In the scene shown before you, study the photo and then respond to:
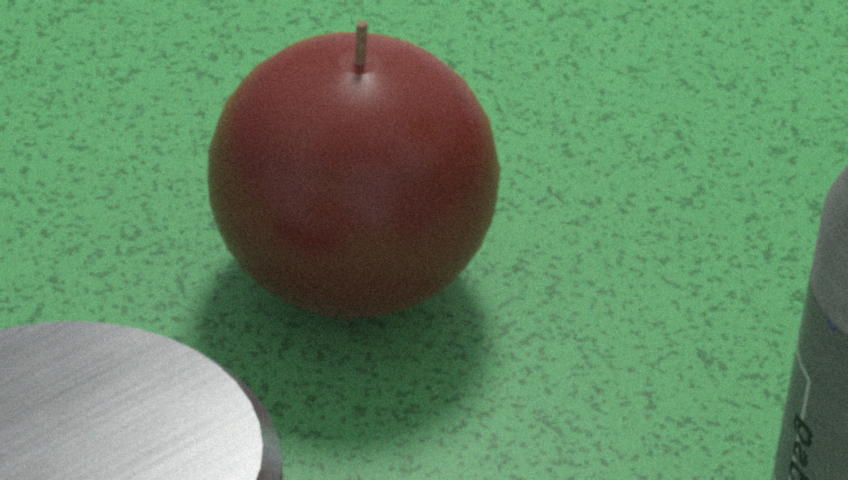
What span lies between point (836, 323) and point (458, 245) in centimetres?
13.0

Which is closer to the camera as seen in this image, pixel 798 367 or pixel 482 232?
pixel 798 367

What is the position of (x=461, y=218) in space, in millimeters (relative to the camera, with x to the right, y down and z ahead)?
(8, -5, 593)

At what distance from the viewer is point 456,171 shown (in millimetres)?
589

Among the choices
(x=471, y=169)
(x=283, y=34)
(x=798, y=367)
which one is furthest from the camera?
(x=283, y=34)

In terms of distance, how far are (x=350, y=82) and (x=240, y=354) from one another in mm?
68

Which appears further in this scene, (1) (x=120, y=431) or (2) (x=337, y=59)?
(2) (x=337, y=59)

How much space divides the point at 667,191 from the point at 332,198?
0.12 metres

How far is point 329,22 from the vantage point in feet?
2.36

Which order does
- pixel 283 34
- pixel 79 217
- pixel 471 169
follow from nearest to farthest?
1. pixel 471 169
2. pixel 79 217
3. pixel 283 34

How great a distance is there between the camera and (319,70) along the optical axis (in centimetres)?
59.2

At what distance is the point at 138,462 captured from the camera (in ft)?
1.72

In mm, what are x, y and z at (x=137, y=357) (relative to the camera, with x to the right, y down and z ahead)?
(-59, 24, 550)

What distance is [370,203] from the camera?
58.1 cm

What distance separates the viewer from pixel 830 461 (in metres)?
0.50

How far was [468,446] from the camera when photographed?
58.7 centimetres

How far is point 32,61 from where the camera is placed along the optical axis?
0.70 metres

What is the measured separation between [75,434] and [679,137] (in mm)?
217

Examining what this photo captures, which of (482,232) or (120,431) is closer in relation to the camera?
(120,431)

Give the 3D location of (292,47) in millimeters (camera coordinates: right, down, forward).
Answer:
(-30, -43, 606)

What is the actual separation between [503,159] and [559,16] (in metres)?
0.07

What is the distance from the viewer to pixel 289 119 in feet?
1.92
